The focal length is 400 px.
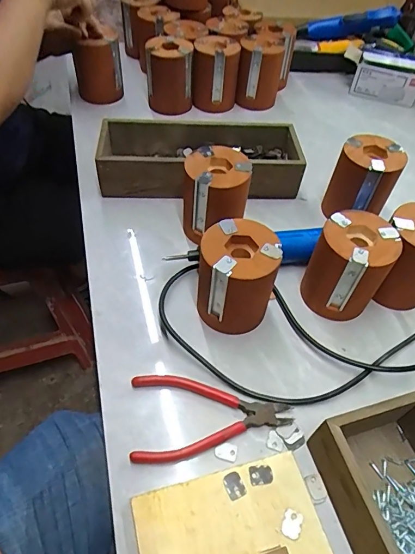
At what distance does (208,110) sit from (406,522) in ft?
2.10

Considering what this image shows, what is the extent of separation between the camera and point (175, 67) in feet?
2.06

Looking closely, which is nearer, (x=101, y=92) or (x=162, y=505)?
(x=162, y=505)

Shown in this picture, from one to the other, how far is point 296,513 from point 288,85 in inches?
28.89

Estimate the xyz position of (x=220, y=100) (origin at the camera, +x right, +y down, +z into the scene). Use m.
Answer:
(0.023, -0.303, 0.691)

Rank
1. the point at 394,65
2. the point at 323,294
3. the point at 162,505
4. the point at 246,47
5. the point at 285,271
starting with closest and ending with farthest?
the point at 162,505, the point at 323,294, the point at 285,271, the point at 246,47, the point at 394,65

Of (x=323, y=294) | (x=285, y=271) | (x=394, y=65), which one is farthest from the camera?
(x=394, y=65)

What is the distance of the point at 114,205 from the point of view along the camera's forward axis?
0.56m

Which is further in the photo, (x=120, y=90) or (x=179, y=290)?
(x=120, y=90)

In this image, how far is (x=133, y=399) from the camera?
0.39m

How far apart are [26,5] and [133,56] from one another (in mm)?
315

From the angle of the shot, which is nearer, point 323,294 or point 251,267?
point 251,267

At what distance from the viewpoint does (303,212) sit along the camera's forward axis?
22.28 inches

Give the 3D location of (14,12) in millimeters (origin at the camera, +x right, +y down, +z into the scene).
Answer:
(-231, -316, 481)

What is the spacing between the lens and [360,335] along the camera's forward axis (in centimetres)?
45.1

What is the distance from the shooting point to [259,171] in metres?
0.53

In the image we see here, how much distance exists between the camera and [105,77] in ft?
2.12

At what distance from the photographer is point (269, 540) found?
317 millimetres

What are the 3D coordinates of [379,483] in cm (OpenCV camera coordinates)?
(14.8, 17.8, 34.7)

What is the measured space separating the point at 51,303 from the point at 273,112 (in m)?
0.64

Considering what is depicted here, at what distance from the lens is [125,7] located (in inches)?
28.36

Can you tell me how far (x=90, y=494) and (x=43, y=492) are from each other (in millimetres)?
48

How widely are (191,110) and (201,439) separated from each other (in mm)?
551
